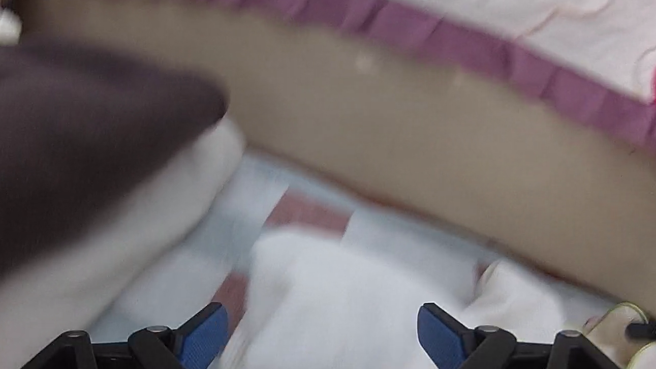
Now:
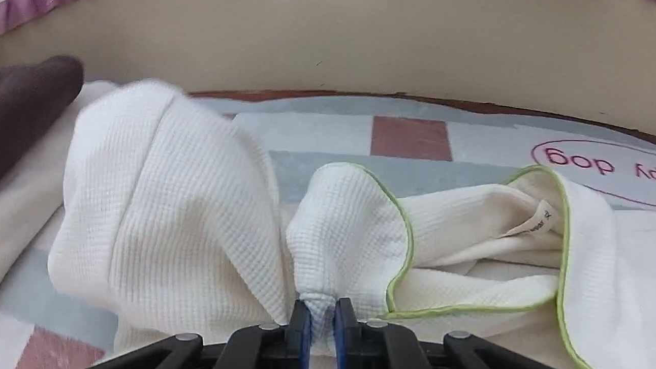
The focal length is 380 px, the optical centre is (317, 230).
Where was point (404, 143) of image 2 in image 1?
hidden
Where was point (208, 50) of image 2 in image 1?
[338, 136]
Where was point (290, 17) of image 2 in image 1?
[437, 143]
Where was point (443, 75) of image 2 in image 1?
[535, 243]
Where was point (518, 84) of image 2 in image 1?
[586, 266]
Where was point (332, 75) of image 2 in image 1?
[446, 211]
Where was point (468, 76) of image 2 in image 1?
[553, 249]
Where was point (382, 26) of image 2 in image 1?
[510, 186]
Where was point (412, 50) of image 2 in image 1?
[523, 214]
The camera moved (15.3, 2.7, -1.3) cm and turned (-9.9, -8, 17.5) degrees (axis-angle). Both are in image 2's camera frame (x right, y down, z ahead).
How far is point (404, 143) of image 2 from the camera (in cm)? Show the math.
In image 1: hidden, so can't triangulate
Depth by eye ≈ 34.8 cm
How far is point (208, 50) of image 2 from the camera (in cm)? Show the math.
In image 1: (338, 136)
Lens distortion: too large to triangulate
Depth by eye ≈ 37.3 cm
